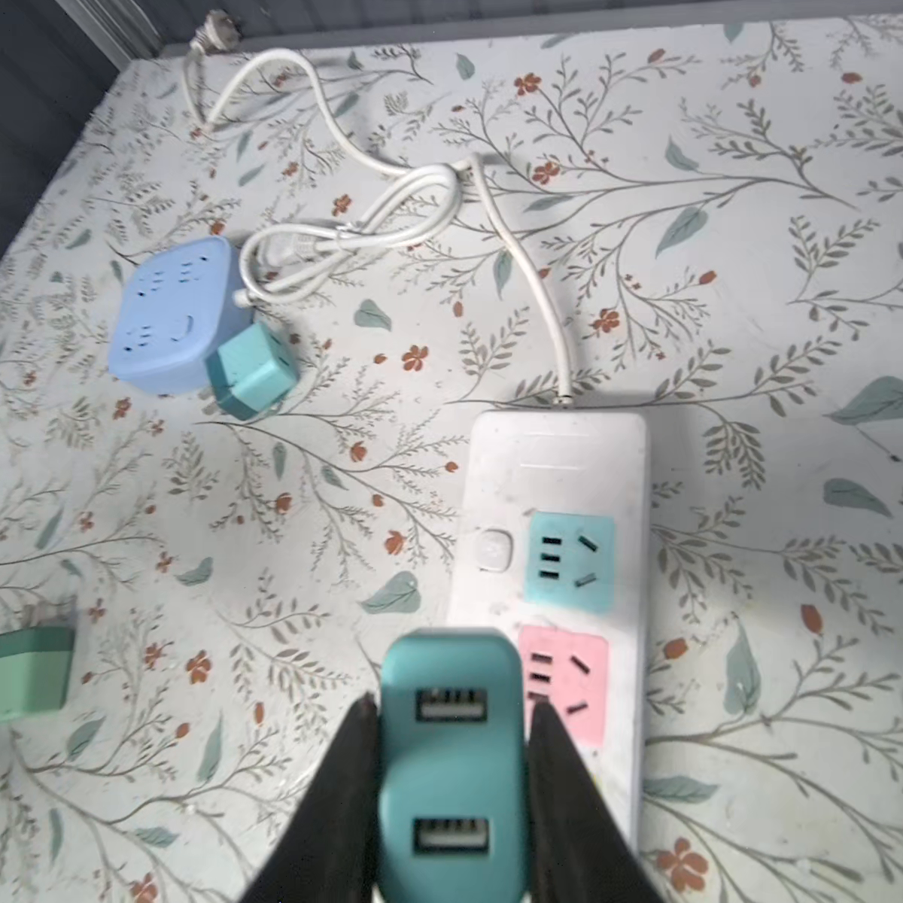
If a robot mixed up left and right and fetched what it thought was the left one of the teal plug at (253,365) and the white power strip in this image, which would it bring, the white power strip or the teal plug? the white power strip
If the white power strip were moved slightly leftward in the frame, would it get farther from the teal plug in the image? no
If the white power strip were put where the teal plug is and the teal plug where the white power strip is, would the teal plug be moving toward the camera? yes
